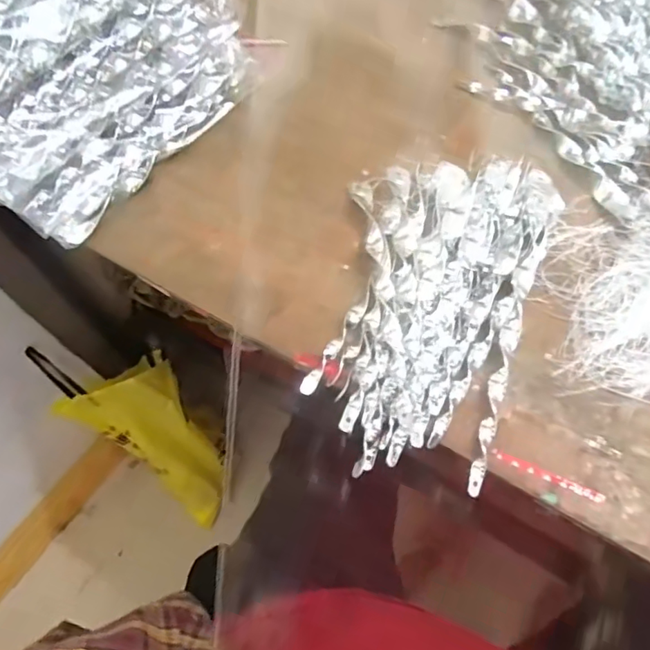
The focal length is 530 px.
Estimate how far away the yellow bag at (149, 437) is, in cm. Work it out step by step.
Edges: (56, 400), (214, 522)
True size ≈ 38.3 cm
Size in pixels = √((214 − 56)² + (522 − 400)²) = 200 px
Depth = focal length × true size ÷ size in pixels = 530 × 38.3 ÷ 200 = 101.5 cm
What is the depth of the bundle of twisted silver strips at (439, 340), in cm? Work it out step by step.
Edges: (438, 162), (359, 475)
True size ≈ 28.8 cm
Size in pixels = √((438 − 359)² + (475 − 162)²) = 323 px
Depth = focal length × true size ÷ size in pixels = 530 × 28.8 ÷ 323 = 47.3 cm
